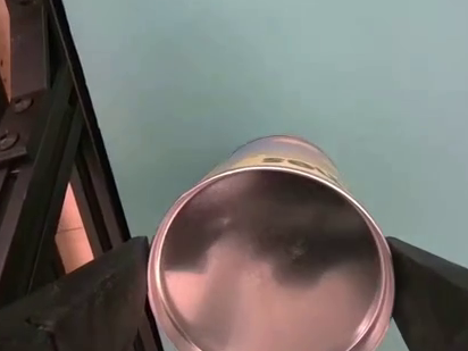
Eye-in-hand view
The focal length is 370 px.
How far away along the pointing direction is the black frame rail located at (x=36, y=151) from the gripper fingertips? Reply in plain English.
Roughly 4.2 centimetres ahead of the tips.
Range to the tin can located at (x=268, y=278)? Reply in plain English.
Maybe 10.7 centimetres.
Left of the end effector or right of it, where's the black frame rail located at (x=36, y=151)? Reply in plain English.
Left, as far as I can tell.
How should the TCP move vertically in its camera image, up or down, to point straight at the black frame rail located at (x=36, y=151)? Reply in plain English.
Should be up.
